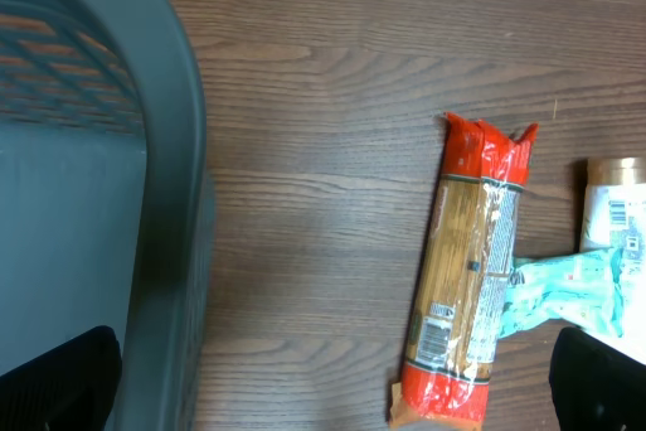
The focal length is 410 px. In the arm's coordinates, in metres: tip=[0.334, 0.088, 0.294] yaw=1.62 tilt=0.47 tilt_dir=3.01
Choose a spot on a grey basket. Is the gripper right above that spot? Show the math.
Grey basket: at (71, 204)
Where the gripper would land: (298, 241)
Gap right in the image ≈ -0.204 m
Gap up in the image ≈ 0.033 m
Image right, in the arm's axes = (cos(yaw), sin(yaw)) = (cos(1.62), sin(1.62)) = (-0.049, 0.999)
Image up, in the arm's axes = (-sin(yaw), cos(yaw)) = (-0.999, -0.049)
Move = gap right × image right + gap up × image up = -0.204 × (-0.049, 0.999) + 0.033 × (-0.999, -0.049) = (-0.023, -0.205) m
New position = tip + move = (0.334, 0.088) + (-0.023, -0.205) = (0.311, -0.117) m
Length of the move = √((-0.023)² + (-0.205)²) = 0.206 m
Lined up (within 0.02 m)? 0.206 ≥ 0.02, so no
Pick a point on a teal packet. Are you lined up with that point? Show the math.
Teal packet: at (567, 286)
Where the gripper would land: (298, 241)
Gap right in the image ≈ 0.255 m
Gap up in the image ≈ -0.040 m
Image right, in the arm's axes = (cos(yaw), sin(yaw)) = (cos(1.62), sin(1.62)) = (-0.049, 0.999)
Image up, in the arm's axes = (-sin(yaw), cos(yaw)) = (-0.999, -0.049)
Move = gap right × image right + gap up × image up = 0.255 × (-0.049, 0.999) + (-0.040) × (-0.999, -0.049) = (0.027, 0.257) m
New position = tip + move = (0.334, 0.088) + (0.027, 0.257) = (0.361, 0.345) m
Length of the move = √(0.027² + 0.257²) = 0.258 m
Lined up (within 0.02 m)? 0.258 ≥ 0.02, so no
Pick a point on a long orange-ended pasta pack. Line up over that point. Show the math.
Long orange-ended pasta pack: at (441, 392)
Where the gripper would land: (298, 241)
Gap right in the image ≈ 0.132 m
Gap up in the image ≈ -0.137 m
Image right, in the arm's axes = (cos(yaw), sin(yaw)) = (cos(1.62), sin(1.62)) = (-0.049, 0.999)
Image up, in the arm's axes = (-sin(yaw), cos(yaw)) = (-0.999, -0.049)
Move = gap right × image right + gap up × image up = 0.132 × (-0.049, 0.999) + (-0.137) × (-0.999, -0.049) = (0.130, 0.139) m
New position = tip + move = (0.334, 0.088) + (0.130, 0.139) = (0.464, 0.227) m
Length of the move = √(0.130² + 0.139²) = 0.190 m
Already lined up (within 0.02 m)? 0.190 ≥ 0.02, so no
